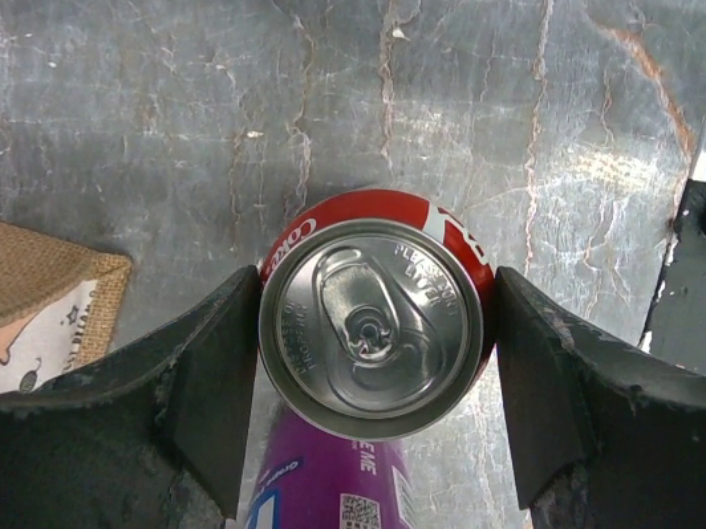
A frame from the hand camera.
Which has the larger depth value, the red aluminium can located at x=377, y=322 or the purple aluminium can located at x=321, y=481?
purple aluminium can

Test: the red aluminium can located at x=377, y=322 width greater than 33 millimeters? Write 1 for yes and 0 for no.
1

